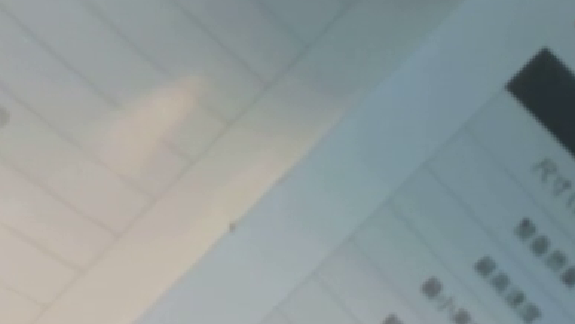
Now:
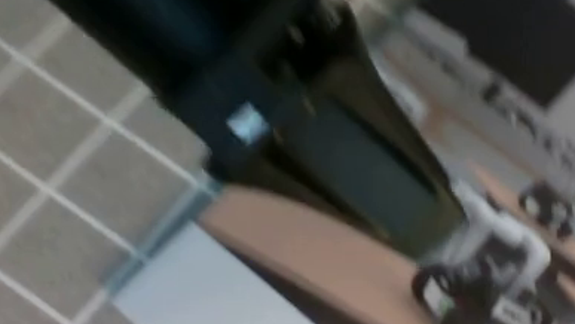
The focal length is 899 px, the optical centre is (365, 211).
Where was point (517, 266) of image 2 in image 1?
out of view
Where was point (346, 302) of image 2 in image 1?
out of view
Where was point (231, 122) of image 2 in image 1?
moved
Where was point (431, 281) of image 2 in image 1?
out of view
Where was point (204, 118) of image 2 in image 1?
moved
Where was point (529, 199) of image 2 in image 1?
out of view
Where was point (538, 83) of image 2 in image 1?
out of view
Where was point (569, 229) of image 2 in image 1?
out of view
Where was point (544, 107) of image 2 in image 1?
out of view
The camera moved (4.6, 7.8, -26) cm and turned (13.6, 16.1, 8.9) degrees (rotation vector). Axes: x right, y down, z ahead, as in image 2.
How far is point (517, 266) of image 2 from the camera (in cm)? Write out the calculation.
In image 1: out of view, so can't triangulate
Depth ≈ 37.2 cm
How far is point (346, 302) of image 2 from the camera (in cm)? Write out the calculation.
In image 1: out of view, so can't triangulate
Depth ≈ 35.2 cm
